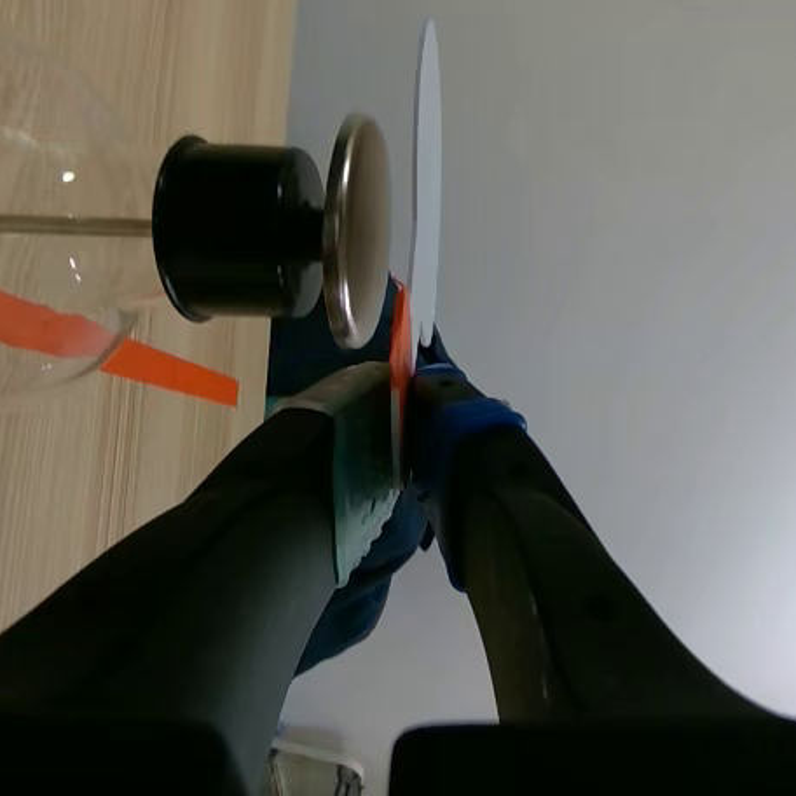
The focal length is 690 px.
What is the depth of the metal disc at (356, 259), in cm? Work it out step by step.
Actual span ≈ 4.7 cm
Endpoints: (356, 114), (356, 348)
Span in pixels = 348 - 114 = 234 px
Depth = focal length * actual span / span in pixels = 690 * 4.7 / 234 = 13.9 cm
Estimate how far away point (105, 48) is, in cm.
30.8
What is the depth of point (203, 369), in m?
0.43
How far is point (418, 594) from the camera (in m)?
1.51
